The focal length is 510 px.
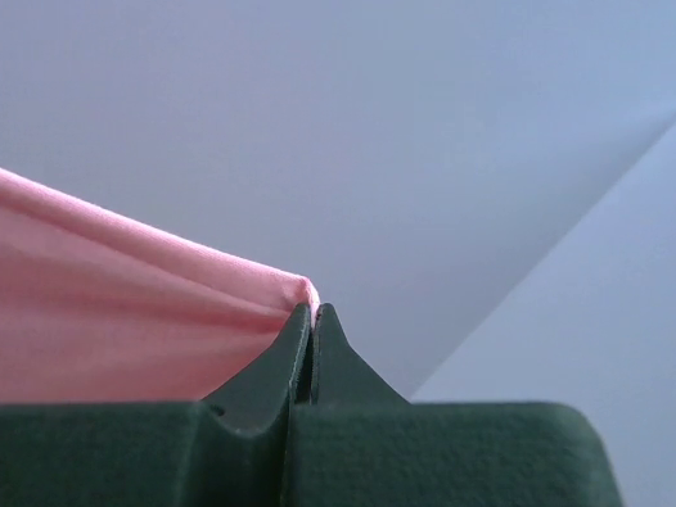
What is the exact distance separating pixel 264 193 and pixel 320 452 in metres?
0.694

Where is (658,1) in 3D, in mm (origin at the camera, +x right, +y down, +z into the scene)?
(386, -303, 599)

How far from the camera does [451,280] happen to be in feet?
2.482

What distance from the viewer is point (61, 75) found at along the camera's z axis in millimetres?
655

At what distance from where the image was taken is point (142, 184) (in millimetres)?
711

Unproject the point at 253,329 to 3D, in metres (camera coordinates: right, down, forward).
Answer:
(-0.027, 0.024, 0.160)

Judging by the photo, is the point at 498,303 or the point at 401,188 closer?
the point at 401,188

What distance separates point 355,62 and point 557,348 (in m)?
0.449

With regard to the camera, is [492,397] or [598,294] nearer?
[598,294]

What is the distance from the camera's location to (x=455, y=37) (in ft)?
2.050

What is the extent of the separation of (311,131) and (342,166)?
0.063m

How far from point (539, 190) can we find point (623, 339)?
0.746ft

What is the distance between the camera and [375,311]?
0.780 meters

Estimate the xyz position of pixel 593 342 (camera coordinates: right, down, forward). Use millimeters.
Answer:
(309, 107, 610)

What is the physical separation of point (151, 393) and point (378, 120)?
0.554 meters

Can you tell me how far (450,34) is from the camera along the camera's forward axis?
2.046 ft

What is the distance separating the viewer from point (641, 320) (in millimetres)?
571

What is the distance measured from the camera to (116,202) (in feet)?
2.374

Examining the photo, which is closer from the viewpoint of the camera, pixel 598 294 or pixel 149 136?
pixel 598 294

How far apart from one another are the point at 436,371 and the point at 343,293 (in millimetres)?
203

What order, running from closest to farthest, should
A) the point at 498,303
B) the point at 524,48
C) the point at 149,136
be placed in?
the point at 524,48 < the point at 149,136 < the point at 498,303

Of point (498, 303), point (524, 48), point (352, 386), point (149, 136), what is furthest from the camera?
point (498, 303)

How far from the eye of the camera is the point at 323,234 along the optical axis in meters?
0.733
